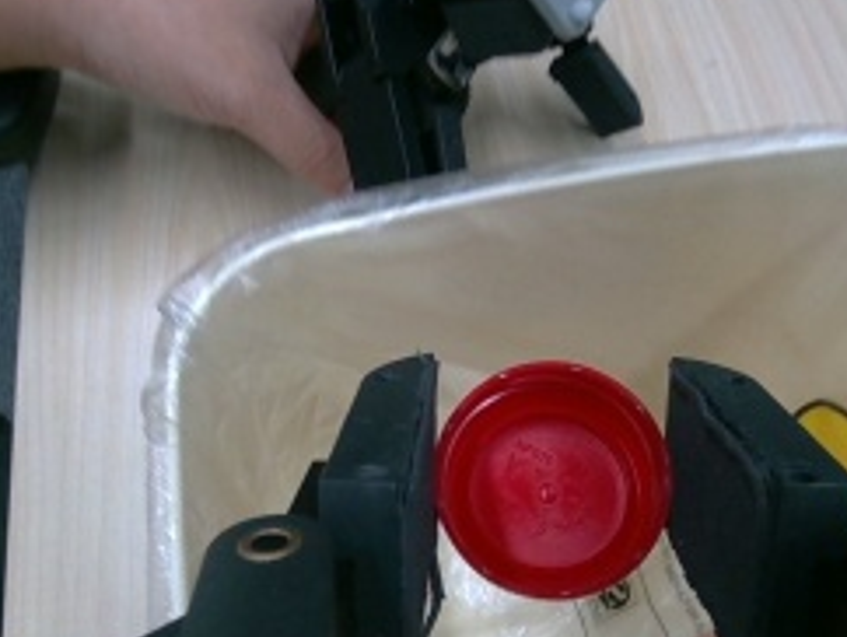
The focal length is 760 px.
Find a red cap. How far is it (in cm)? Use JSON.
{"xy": [551, 453], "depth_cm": 9.5}
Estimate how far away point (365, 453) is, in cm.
7.7
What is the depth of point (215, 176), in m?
0.312
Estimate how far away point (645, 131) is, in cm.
33.3
